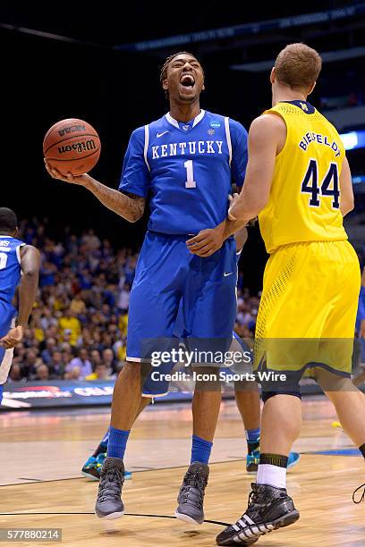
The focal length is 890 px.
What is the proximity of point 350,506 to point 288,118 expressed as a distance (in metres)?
2.21

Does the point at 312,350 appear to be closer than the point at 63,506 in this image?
Yes

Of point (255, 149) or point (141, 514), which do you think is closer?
point (255, 149)

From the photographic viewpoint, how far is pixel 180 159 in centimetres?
474

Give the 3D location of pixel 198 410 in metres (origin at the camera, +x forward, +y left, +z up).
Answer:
(4.63, -0.08, -0.71)

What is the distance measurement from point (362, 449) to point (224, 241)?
1367mm

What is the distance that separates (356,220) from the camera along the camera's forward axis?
97.8 feet

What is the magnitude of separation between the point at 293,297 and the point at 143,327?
0.96m

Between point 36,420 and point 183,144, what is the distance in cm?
761

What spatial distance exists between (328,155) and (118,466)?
1837 millimetres

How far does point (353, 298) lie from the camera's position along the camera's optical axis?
13.2 feet

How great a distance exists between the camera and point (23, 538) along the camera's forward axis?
391cm

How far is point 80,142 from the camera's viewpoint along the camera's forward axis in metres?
4.66

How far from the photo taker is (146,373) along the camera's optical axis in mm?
4559

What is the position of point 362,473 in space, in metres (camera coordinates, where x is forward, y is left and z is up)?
(6.26, -1.27, -1.40)

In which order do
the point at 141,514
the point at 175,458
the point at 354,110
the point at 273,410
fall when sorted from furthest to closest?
the point at 354,110 → the point at 175,458 → the point at 141,514 → the point at 273,410

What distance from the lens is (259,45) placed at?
25625mm

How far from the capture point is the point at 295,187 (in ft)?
13.0

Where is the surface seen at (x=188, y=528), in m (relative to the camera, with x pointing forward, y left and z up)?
(4.29, -0.03, -1.23)

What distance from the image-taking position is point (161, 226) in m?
4.67

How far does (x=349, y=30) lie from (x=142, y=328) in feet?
72.2

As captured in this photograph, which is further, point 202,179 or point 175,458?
point 175,458

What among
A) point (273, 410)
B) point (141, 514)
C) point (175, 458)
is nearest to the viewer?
point (273, 410)
